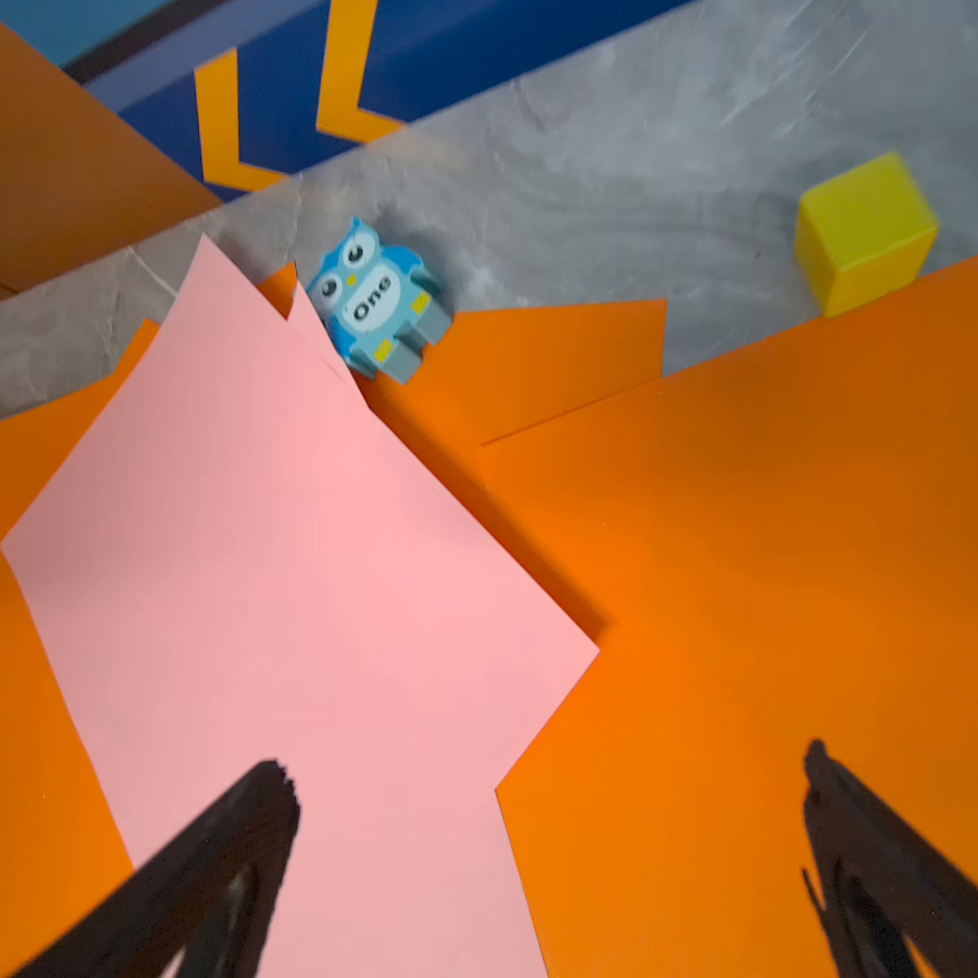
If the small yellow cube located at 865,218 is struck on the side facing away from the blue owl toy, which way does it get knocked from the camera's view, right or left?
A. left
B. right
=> A
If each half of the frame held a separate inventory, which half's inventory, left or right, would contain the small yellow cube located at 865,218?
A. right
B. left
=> A
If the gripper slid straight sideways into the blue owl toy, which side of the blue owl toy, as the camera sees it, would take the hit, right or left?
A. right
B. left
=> A
